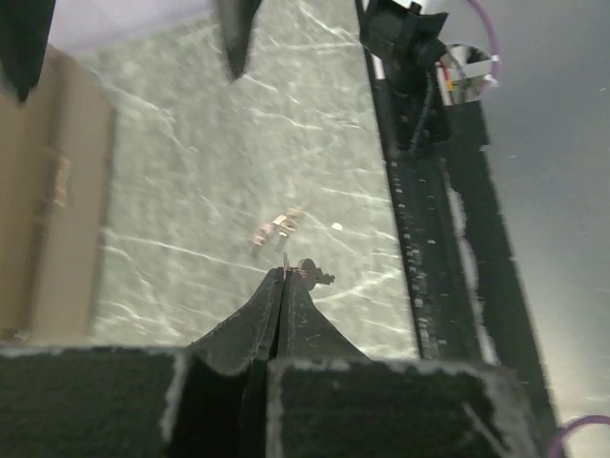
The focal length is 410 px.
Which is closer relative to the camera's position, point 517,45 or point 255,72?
point 517,45

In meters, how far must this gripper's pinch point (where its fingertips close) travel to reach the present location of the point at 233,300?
0.417

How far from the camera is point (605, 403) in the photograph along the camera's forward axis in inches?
16.05

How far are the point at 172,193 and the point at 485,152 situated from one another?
44.1cm

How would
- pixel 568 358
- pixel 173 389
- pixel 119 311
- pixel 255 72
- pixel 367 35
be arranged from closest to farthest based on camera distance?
pixel 173 389
pixel 568 358
pixel 367 35
pixel 119 311
pixel 255 72

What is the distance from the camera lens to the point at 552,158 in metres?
0.493

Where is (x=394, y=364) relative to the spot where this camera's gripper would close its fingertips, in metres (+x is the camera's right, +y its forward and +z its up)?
(0.014, -0.115, 0.007)

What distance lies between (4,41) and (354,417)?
135 millimetres

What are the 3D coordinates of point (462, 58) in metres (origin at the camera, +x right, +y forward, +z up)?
(0.216, 0.562, 0.233)

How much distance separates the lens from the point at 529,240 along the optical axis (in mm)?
471

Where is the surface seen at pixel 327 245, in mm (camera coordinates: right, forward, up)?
(29, 535, -22)

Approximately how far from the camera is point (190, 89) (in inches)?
26.64

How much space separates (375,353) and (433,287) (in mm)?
103

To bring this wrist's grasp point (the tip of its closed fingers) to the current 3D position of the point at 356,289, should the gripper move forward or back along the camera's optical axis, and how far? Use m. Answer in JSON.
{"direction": "forward", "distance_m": 0.359}

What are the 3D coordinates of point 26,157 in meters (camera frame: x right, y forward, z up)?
(-0.358, 0.524, 0.091)

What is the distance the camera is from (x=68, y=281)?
1.786ft

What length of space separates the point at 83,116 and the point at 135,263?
23.5cm

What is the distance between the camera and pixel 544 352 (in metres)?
0.434

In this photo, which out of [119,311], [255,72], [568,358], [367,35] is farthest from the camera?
[255,72]

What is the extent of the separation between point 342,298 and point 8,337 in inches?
15.59

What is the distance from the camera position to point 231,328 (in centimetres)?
9.0

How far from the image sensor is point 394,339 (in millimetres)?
480

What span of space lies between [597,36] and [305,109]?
1.279ft

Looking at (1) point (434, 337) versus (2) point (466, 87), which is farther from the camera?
(2) point (466, 87)

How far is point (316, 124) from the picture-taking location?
59.4cm

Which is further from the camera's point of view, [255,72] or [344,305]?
[255,72]

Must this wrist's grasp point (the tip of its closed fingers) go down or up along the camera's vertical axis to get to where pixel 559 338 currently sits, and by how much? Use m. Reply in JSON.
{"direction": "down", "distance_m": 0.098}
